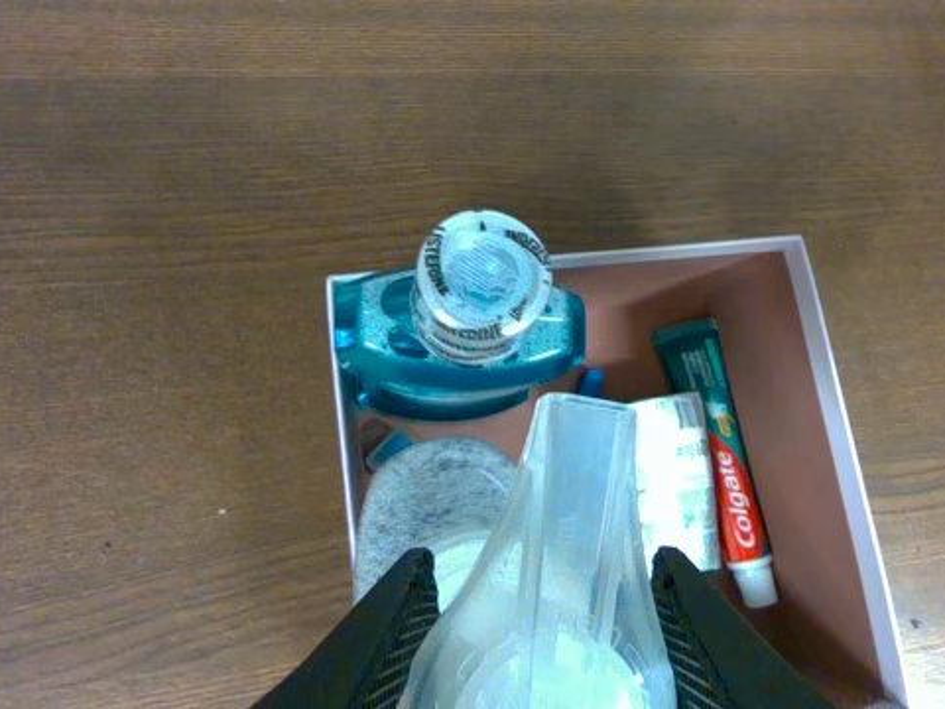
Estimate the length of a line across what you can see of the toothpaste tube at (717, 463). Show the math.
Real size ≈ 14.4 cm
Opposite edges: (683, 326), (753, 607)
Apparent size = √((753 - 683)² + (607 - 326)²) = 290 px
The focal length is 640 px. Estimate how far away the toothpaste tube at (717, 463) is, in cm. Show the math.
Distance from the camera = focal length · real size / apparent size = 640 · 14.4 / 290 = 31.8 cm
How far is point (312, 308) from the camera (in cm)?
31.0
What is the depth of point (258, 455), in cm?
29.2
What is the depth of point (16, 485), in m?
0.269
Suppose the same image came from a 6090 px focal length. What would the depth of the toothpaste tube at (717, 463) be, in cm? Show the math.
Distance from the camera = focal length · real size / apparent size = 6090 · 14.4 / 290 = 302.4 cm
